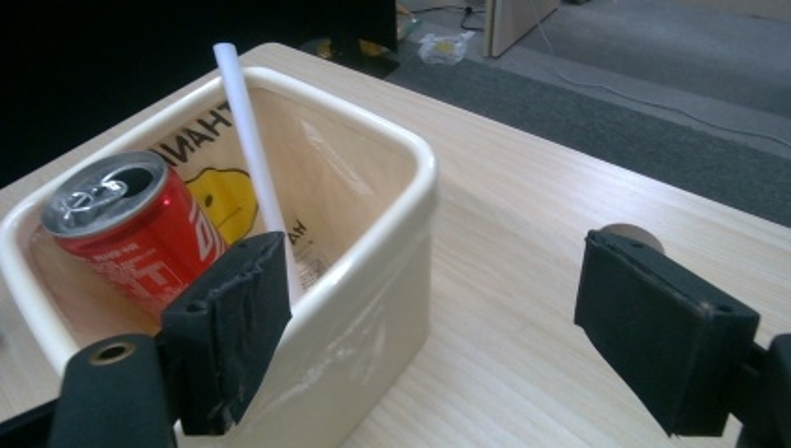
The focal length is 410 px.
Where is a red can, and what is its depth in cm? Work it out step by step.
Pixel: (124, 219)
Edge pixels: (94, 269), (178, 180)
Apparent size = √((178 − 94)² + (269 − 180)²) = 122 px
Actual size ≈ 5.2 cm
Distance = focal length × actual size / apparent size = 410 × 5.2 / 122 = 17.5 cm
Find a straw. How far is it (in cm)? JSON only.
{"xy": [226, 56], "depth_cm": 20.0}
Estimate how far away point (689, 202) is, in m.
0.332
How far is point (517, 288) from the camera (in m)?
0.298
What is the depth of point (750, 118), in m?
1.313
